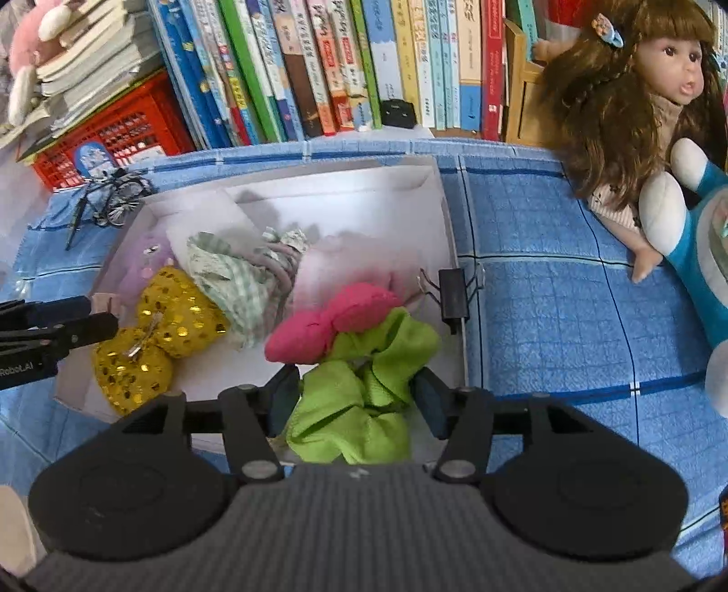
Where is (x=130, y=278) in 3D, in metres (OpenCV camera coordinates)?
(-0.190, -0.010, 0.236)

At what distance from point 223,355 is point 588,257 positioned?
0.277 meters

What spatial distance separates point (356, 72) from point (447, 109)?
0.357 feet

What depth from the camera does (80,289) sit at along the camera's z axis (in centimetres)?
28.2

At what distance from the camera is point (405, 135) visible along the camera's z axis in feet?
1.161

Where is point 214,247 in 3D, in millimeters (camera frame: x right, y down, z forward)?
(-85, -25, 187)

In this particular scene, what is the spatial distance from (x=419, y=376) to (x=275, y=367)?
0.365ft

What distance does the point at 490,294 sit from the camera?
8.42 inches

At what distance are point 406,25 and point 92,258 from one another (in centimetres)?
43.2

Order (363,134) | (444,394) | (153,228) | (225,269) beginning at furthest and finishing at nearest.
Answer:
(363,134) > (153,228) > (225,269) > (444,394)

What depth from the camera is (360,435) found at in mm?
121

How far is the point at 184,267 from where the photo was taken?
8.61 inches

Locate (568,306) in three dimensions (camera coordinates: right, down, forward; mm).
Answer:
(142, 11, 198)

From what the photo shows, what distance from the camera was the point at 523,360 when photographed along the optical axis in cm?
18.4

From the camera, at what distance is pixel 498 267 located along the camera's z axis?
0.738 feet

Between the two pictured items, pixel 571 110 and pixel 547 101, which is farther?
pixel 547 101

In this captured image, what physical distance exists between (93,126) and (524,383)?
1.755 ft

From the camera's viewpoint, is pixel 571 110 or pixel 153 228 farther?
pixel 153 228

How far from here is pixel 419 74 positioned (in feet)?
1.006

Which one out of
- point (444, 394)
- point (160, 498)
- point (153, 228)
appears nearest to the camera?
point (160, 498)

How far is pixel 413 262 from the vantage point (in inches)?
7.39

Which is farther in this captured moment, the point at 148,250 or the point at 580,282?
the point at 148,250

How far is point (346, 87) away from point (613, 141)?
0.276 m
